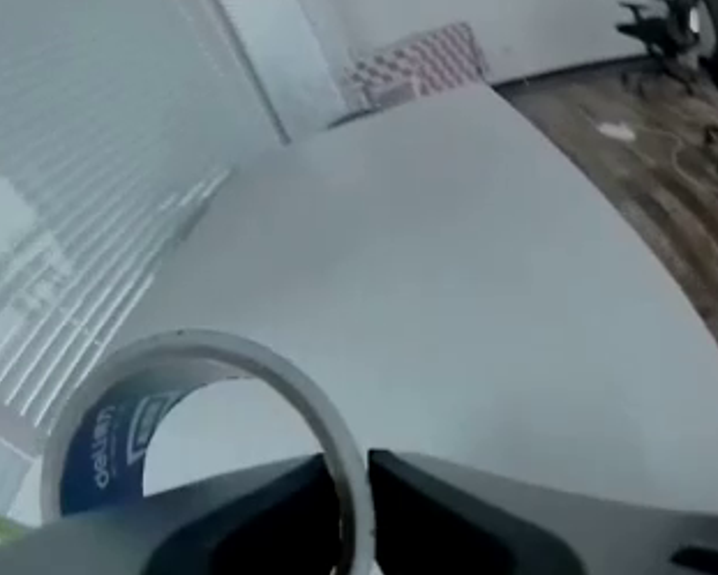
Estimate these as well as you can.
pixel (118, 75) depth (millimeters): 463
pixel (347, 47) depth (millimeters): 2440
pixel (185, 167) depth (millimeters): 618
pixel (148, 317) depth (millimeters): 417
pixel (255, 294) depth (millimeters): 357
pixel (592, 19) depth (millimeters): 2194
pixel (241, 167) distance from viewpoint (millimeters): 805
